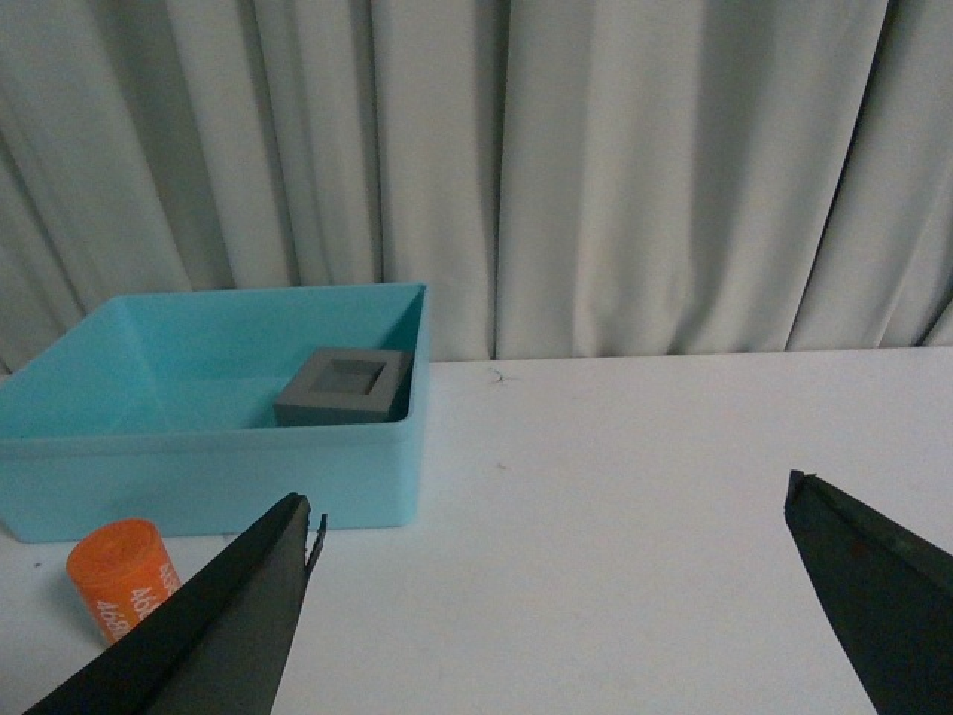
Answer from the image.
how much left or right till im lined up with the cylinder
Report lengths in m. -> left 0.201 m
How far forward until the jaws are level with the cylinder (m)? -> approximately 0.141 m
